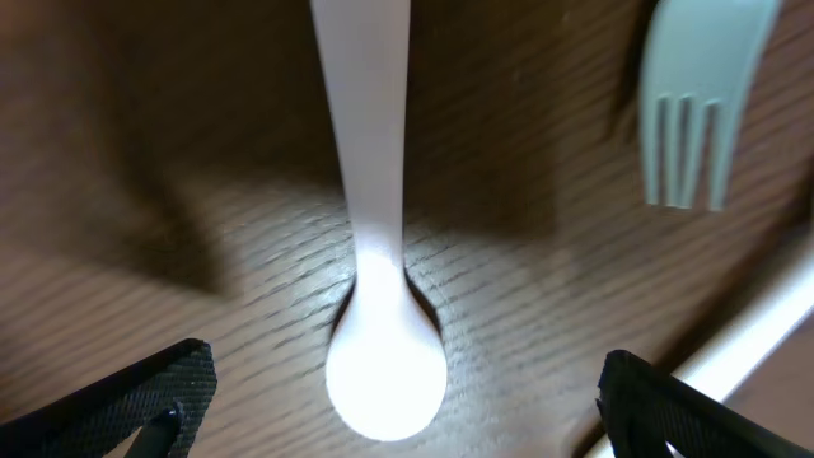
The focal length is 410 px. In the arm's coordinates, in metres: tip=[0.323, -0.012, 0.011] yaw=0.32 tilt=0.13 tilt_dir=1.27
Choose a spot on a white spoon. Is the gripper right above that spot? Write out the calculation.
White spoon: pixel (386, 367)
Spot straight below the gripper: (397, 330)
Gap right in the picture ≈ -0.003 m
Gap up in the picture ≈ -0.013 m
Picture right, in the arm's axes = (cos(yaw), sin(yaw)) = (cos(0.32), sin(0.32)) = (0.949, 0.315)
Picture up, in the arm's axes = (-sin(yaw), cos(yaw)) = (-0.315, 0.949)
Move = gap right × picture right + gap up × picture up = -0.003 × (0.949, 0.315) + (-0.013) × (-0.315, 0.949) = (0.001, -0.013) m
New position = tip + move = (0.323, -0.012) + (0.001, -0.013) = (0.324, -0.025) m
Length of the move = √(0.001² + (-0.013)²) = 0.013 m
Lined up (within 0.02 m)? 0.013 < 0.02, so yes
